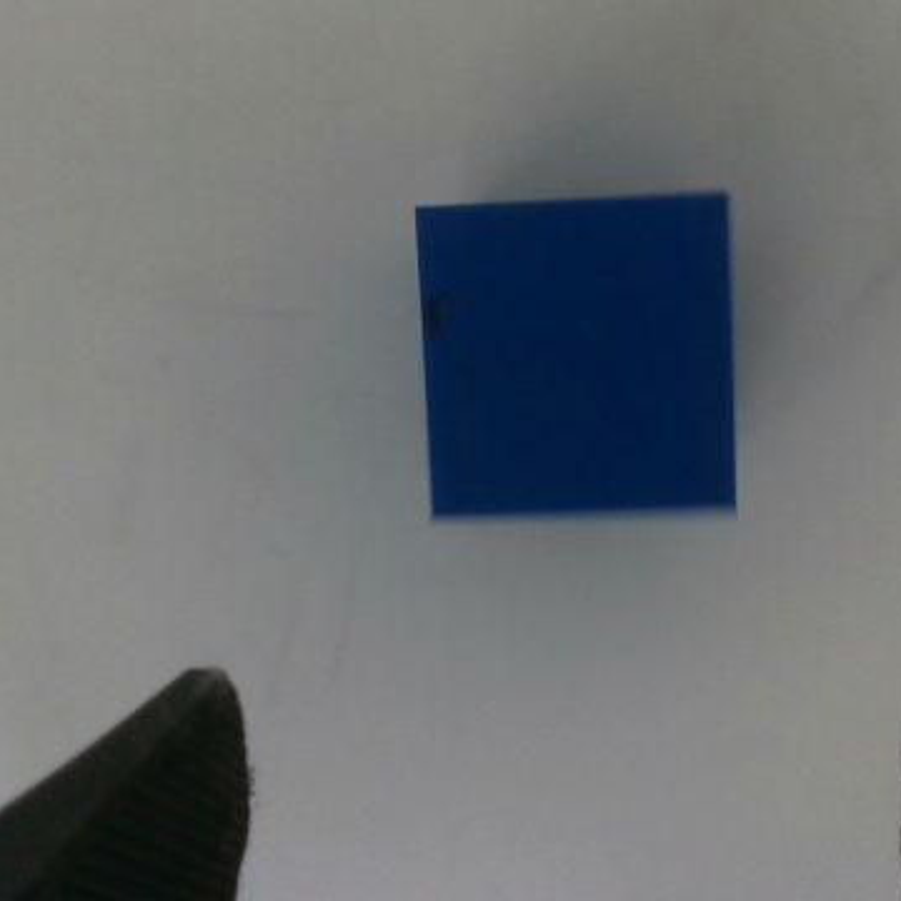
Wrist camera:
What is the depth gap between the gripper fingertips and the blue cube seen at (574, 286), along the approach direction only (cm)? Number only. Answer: 7.5
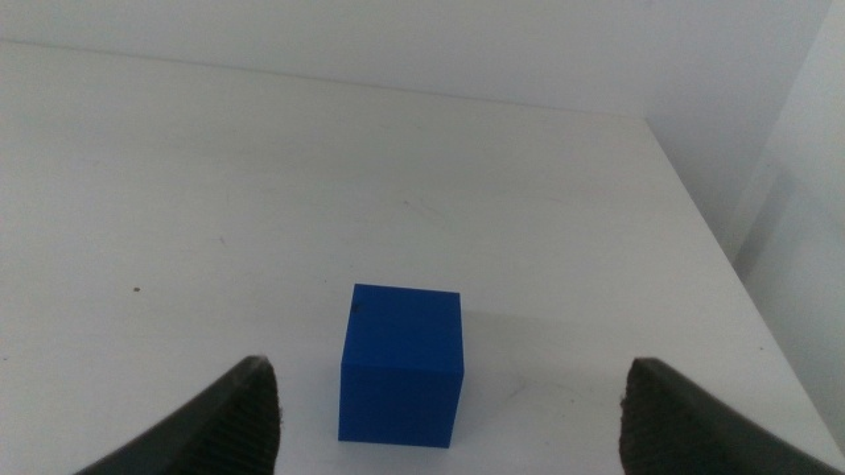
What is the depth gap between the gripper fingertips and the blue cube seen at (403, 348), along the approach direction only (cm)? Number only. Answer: 11.3
